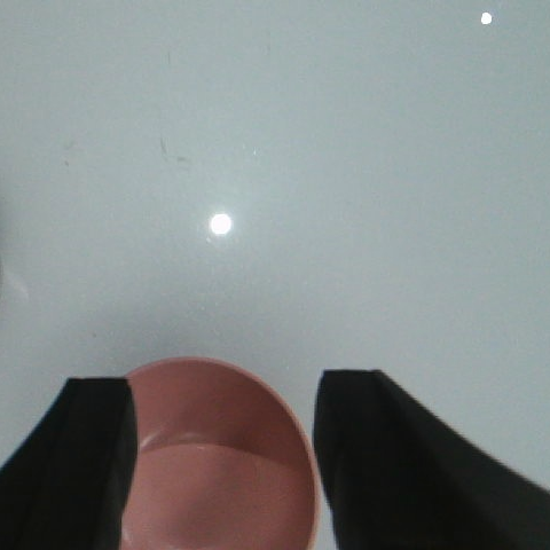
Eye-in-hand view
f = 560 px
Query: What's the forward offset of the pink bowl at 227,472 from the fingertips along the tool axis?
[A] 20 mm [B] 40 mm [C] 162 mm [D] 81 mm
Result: C
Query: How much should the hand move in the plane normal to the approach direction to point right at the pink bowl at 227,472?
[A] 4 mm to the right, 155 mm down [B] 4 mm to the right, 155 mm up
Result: A
